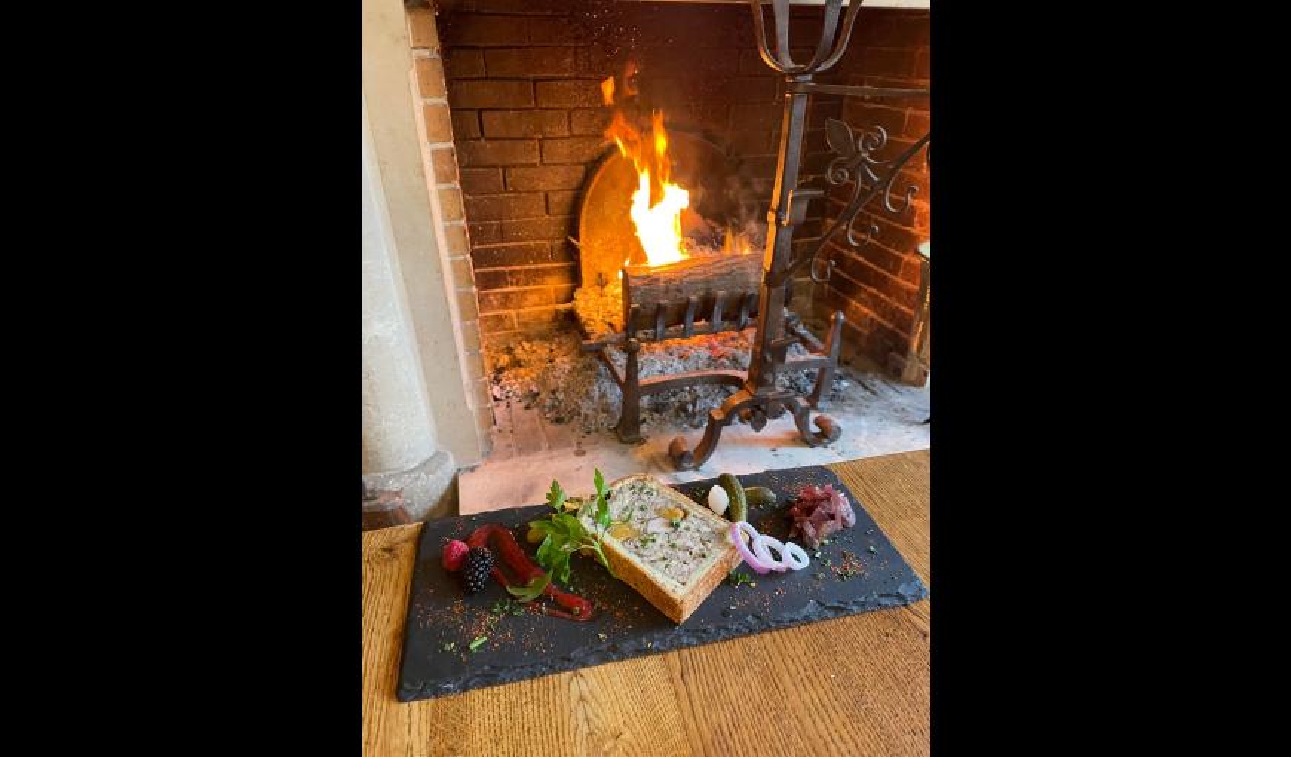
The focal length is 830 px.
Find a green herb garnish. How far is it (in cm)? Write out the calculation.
Location: (572, 530)
Edge pixels: (534, 595), (603, 475)
Apparent size = √((603 − 534)² + (595 − 475)²) = 138 px
Real size ≈ 8.3 cm
Depth = focal length × real size ÷ apparent size = 830 × 8.3 ÷ 138 = 49.9 cm
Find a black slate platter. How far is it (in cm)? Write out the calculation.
Location: (625, 609)
Edge pixels: (407, 636), (901, 560)
Apparent size = √((901 − 407)² + (636 − 560)²) = 500 px
Real size ≈ 28.4 cm
Depth = focal length × real size ÷ apparent size = 830 × 28.4 ÷ 500 = 47.1 cm
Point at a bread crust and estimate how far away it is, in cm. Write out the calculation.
Location: (659, 582)
Edge pixels: (631, 475), (693, 610)
Apparent size = √((693 − 631)² + (610 − 475)²) = 149 px
Real size ≈ 8.5 cm
Depth = focal length × real size ÷ apparent size = 830 × 8.5 ÷ 149 = 47.3 cm
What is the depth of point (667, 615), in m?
0.47
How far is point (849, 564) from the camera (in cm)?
50.4
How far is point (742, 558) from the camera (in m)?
0.50
